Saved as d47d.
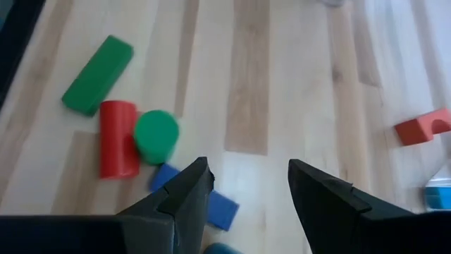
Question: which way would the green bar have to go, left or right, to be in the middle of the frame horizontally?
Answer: right

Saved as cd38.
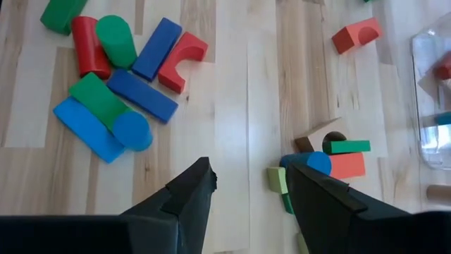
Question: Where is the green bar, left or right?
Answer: left

